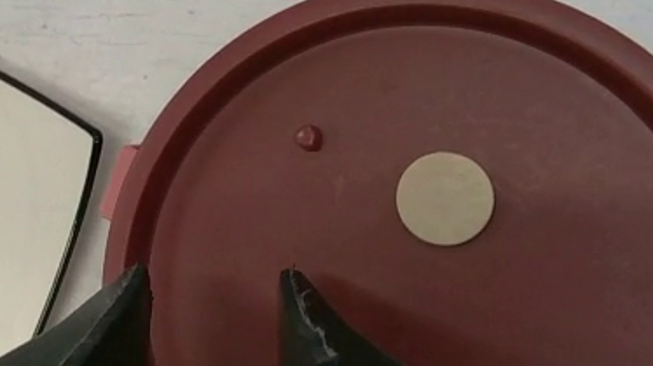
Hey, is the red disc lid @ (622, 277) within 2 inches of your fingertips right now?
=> no
